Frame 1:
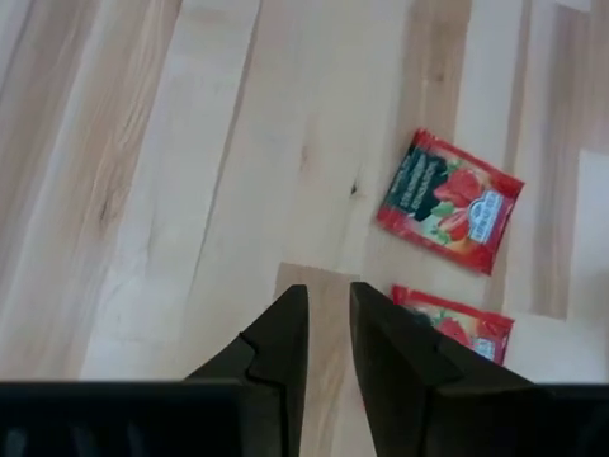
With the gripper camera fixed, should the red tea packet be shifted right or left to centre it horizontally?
left

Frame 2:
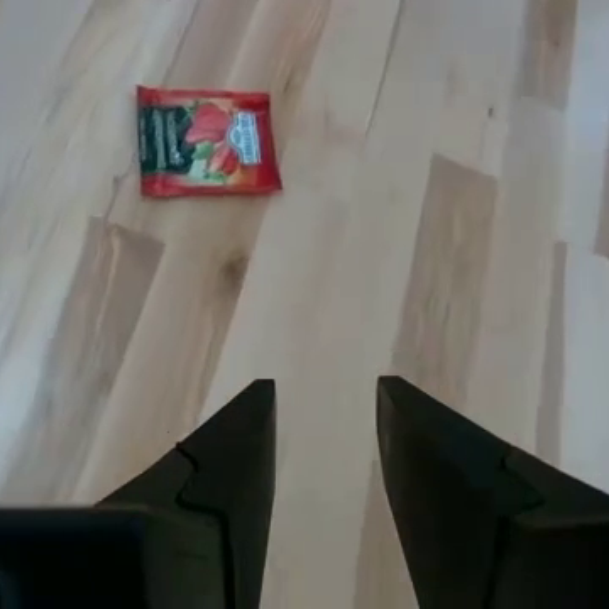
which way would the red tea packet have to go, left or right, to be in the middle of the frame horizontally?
right

